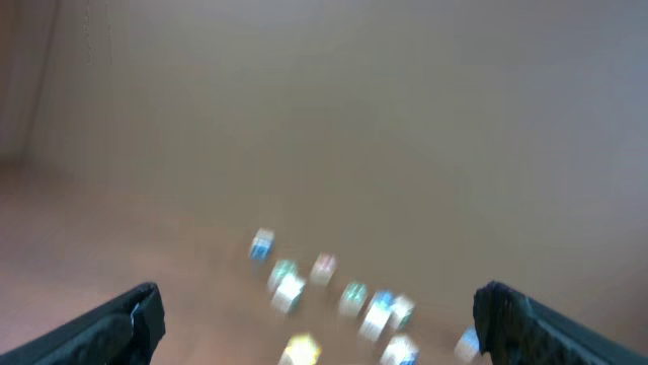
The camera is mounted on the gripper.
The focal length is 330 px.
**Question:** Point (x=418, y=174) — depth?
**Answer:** 61.3 cm

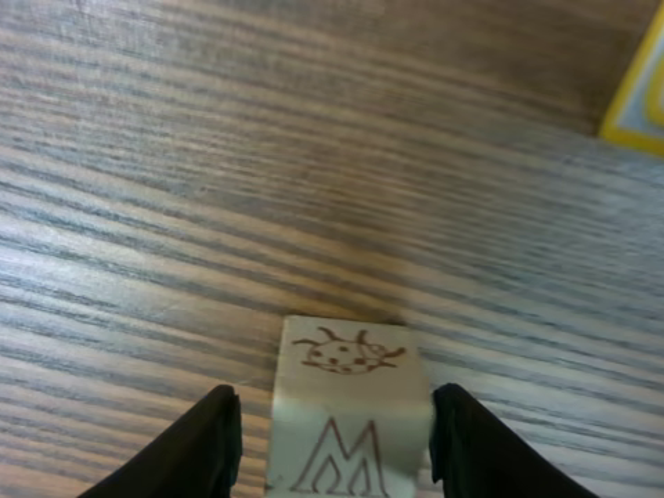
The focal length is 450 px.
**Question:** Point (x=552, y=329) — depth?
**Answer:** 11.0 cm

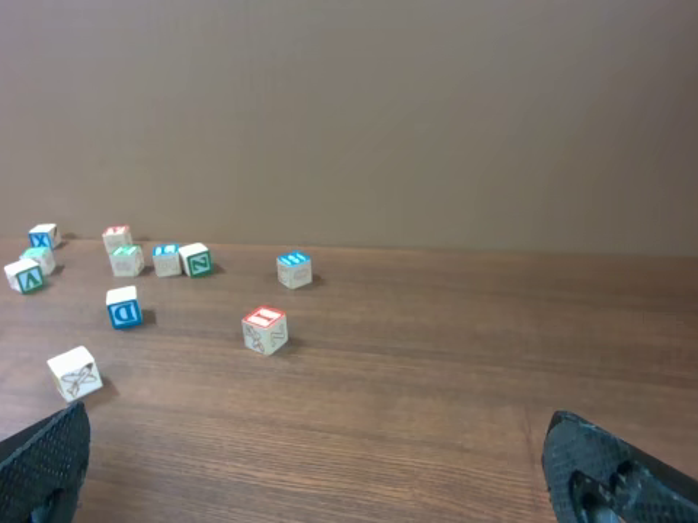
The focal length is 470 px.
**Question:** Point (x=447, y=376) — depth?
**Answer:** 39.0 cm

